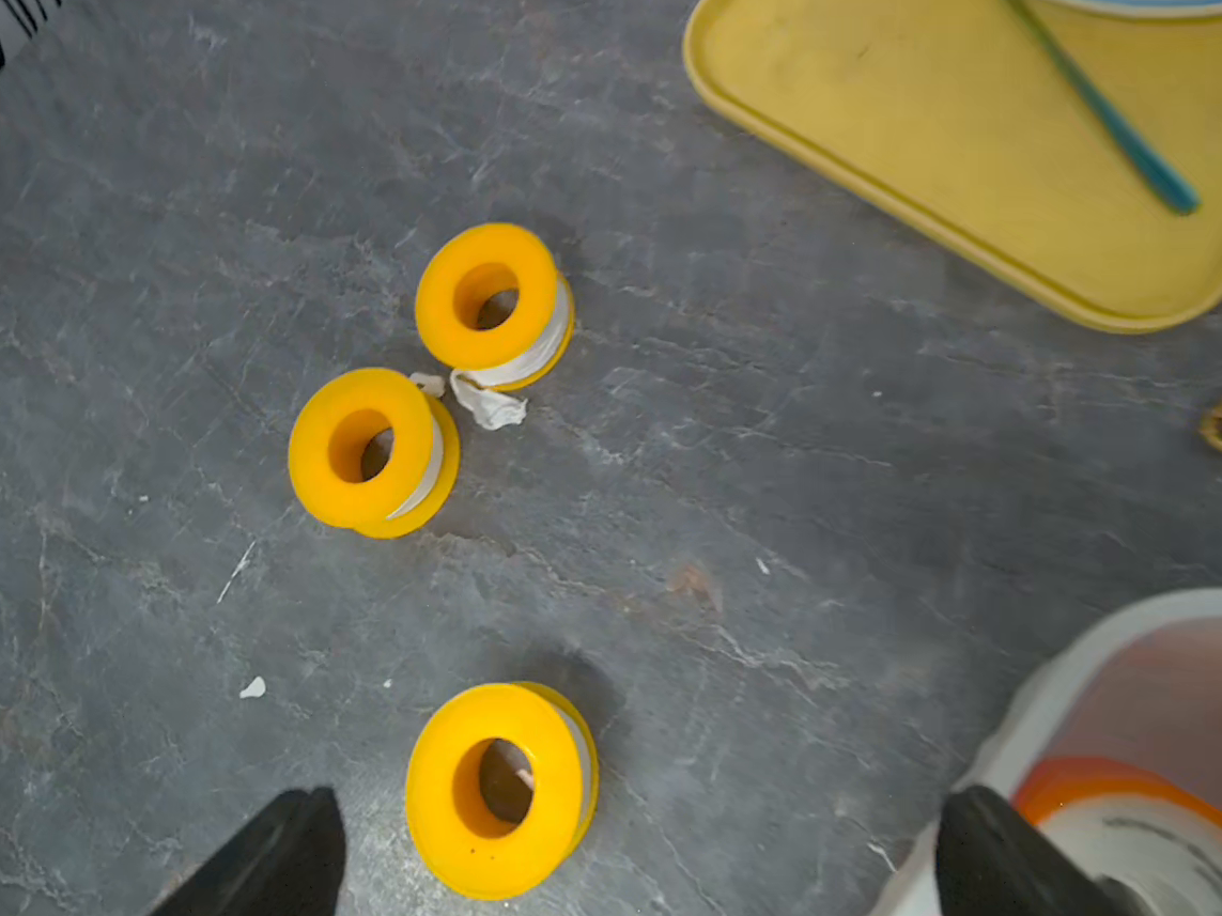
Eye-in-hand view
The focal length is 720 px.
(1) Would a 4 cm slot accommodate the yellow spool located at <490, 856> widthwise?
Solution: No.
(2) Need to know the nearer one: the yellow-flanged spool located at <354, 495> or the yellow spool located at <490, 856>.
Solution: yellow spool
(3) Quick check: how far is the yellow spool located at <490, 856> from the yellow-flanged spool located at <354, 495>? Use centimeters. Just the number.
Solution: 12.3
